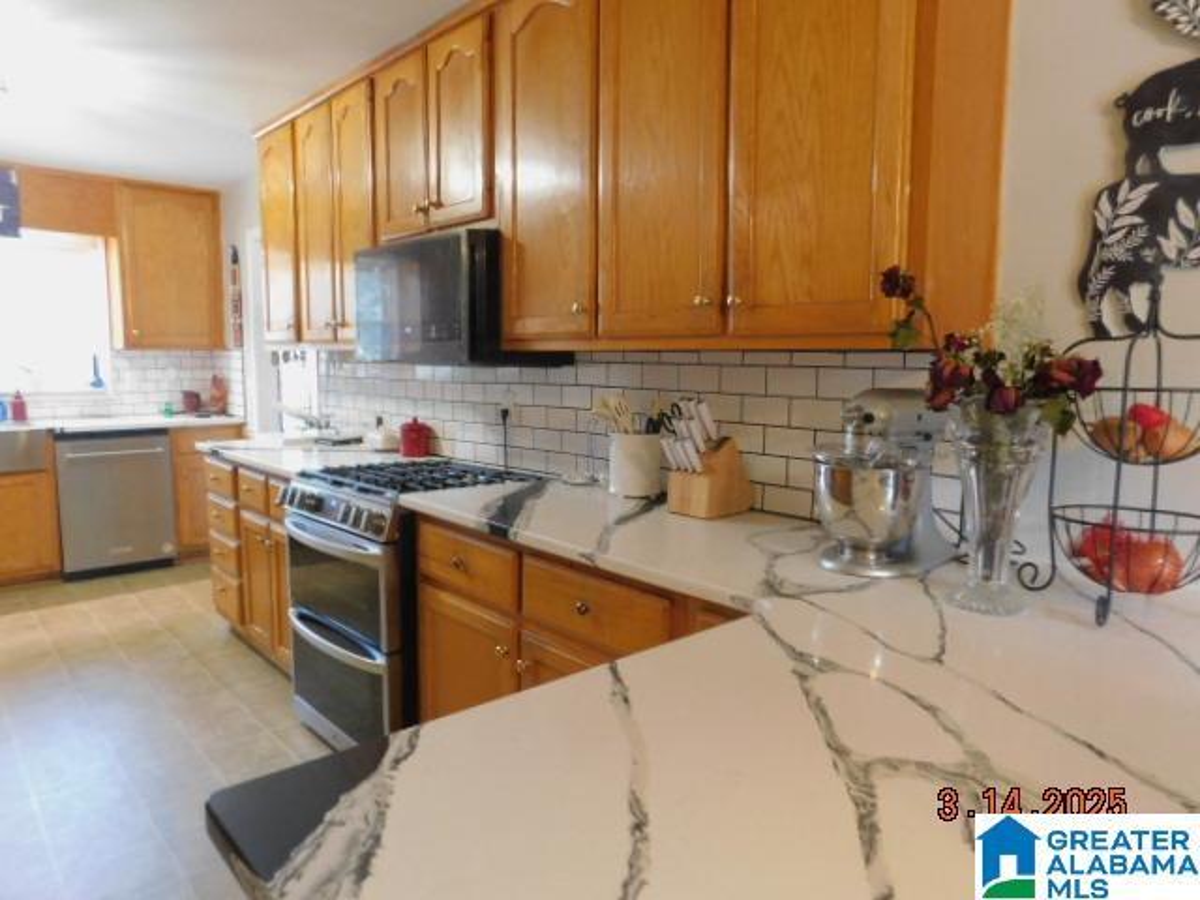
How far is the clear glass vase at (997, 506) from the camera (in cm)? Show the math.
Endpoints: (1003, 415), (997, 614)
True size: about 34.3 cm
Size in pixels = sqrt((1003 - 997)^2 + (614 - 415)^2) = 199 px
Focal length: about 780 px
Depth = focal length * true size / size in pixels = 780 * 34.3 / 199 = 134.4 cm
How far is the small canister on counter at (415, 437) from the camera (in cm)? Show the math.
Endpoints: (414, 416), (414, 458)
True size: about 17.2 cm
Size in pixels = 458 - 416 = 42 px
Depth = focal length * true size / size in pixels = 780 * 17.2 / 42 = 319.4 cm
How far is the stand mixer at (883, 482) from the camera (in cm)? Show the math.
Endpoints: (883, 387), (883, 577)
True size: about 37.7 cm
Size in pixels = 577 - 387 = 190 px
Depth = focal length * true size / size in pixels = 780 * 37.7 / 190 = 154.8 cm
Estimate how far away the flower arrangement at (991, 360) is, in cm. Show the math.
Endpoints: (880, 290), (1095, 391)
True size: about 39.8 cm
Size in pixels = sqrt((1095 - 880)^2 + (391 - 290)^2) = 238 px
Depth = focal length * true size / size in pixels = 780 * 39.8 / 238 = 130.4 cm
